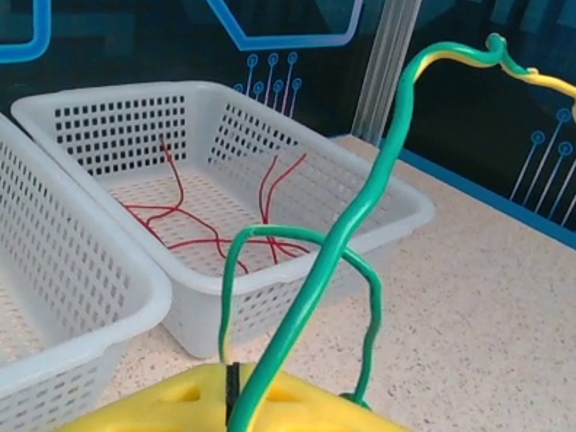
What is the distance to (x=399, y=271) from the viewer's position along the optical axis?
1.964 ft

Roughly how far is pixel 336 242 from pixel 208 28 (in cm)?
63.1

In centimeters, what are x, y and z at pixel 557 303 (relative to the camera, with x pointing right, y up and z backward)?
(27.0, -8.7, -60.7)

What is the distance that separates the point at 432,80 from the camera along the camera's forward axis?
2.875 ft

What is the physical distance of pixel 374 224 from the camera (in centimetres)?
53.9

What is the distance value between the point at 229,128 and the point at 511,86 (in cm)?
40.2

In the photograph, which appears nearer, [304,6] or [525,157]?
[304,6]

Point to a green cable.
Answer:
(344, 240)

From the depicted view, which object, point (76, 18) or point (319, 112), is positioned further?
point (319, 112)

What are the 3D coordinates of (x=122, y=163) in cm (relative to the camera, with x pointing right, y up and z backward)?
(-18.8, 6.0, -62.6)

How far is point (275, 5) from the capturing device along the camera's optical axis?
71.7 cm

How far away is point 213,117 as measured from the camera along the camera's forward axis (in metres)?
0.676

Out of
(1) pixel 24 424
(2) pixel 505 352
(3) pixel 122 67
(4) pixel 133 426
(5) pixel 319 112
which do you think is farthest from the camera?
(5) pixel 319 112

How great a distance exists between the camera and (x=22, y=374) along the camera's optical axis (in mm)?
254

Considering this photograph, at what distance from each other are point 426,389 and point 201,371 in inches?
16.05

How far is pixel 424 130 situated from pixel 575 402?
0.508 m

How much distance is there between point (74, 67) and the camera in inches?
22.34

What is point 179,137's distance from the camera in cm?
67.2
